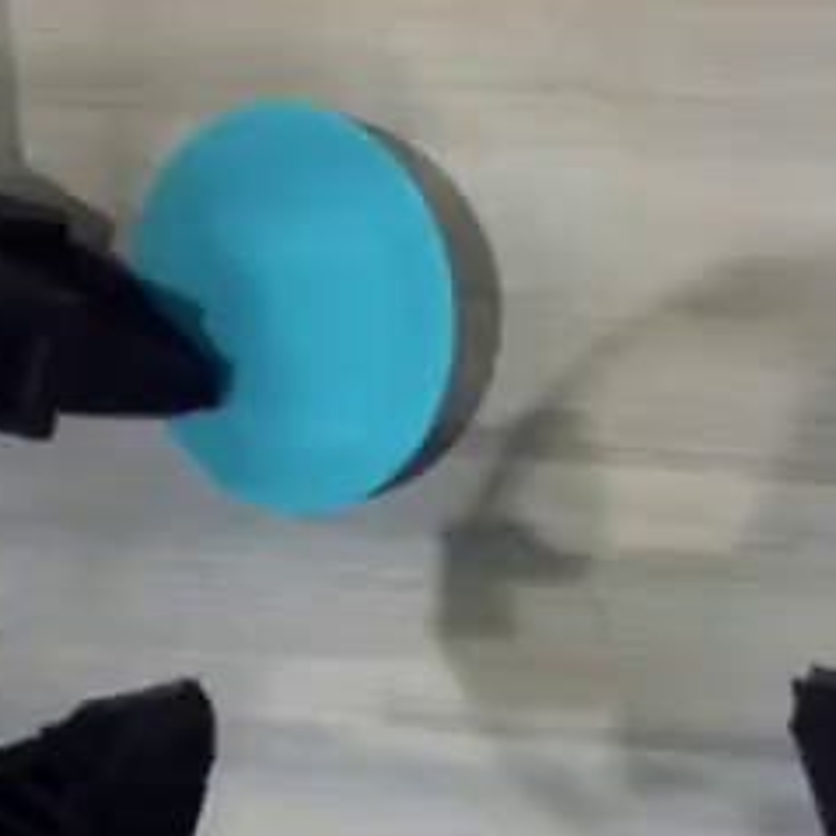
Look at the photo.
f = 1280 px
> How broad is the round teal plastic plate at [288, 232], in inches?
3.1
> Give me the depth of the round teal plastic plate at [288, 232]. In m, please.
0.382
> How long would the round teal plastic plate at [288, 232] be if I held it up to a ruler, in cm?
12.0
